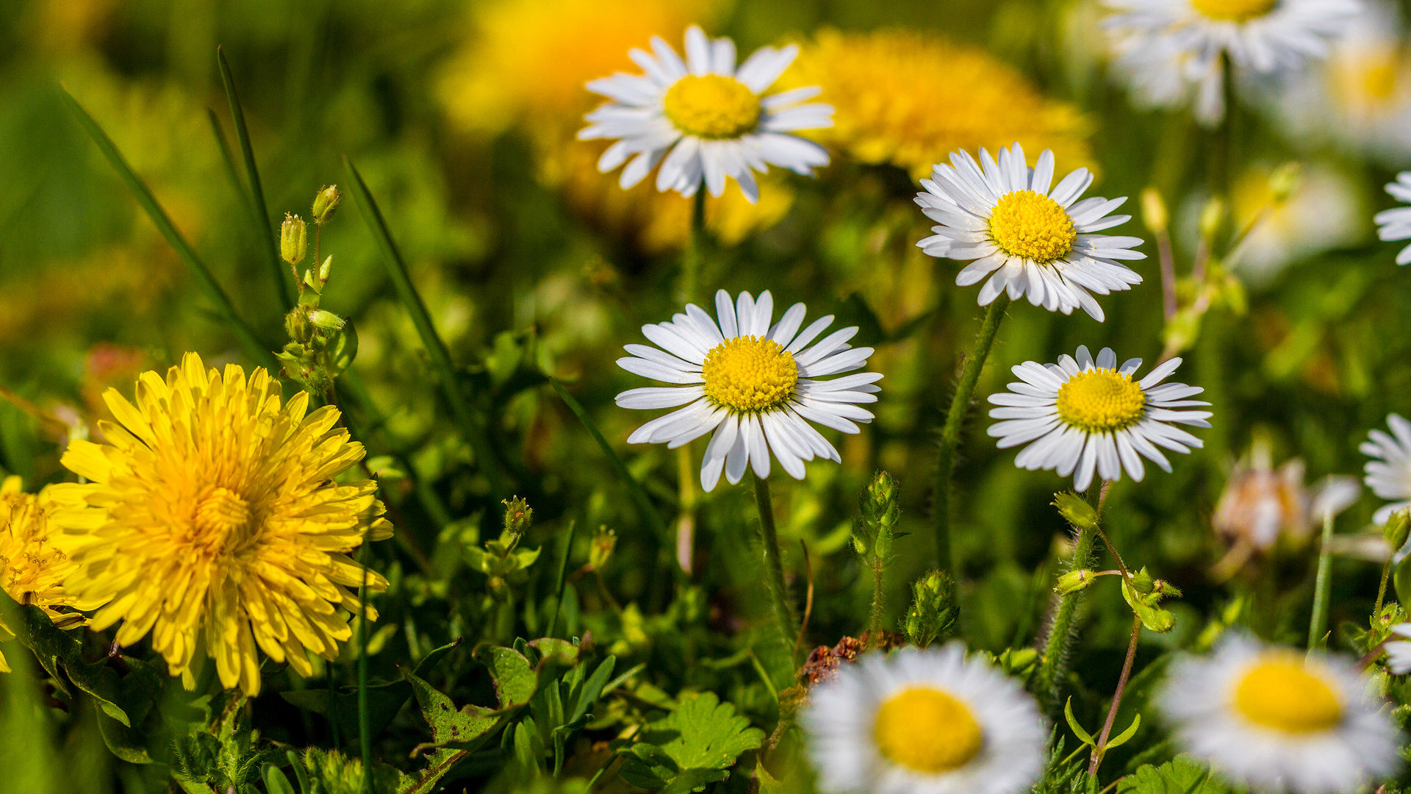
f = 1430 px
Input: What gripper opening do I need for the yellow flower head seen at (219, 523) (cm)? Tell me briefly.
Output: Probably around 2.7 cm.
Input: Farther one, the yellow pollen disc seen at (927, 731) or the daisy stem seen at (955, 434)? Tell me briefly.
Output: Looks like the daisy stem.
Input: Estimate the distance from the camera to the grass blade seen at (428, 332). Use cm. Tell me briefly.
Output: That's 14.6 cm.
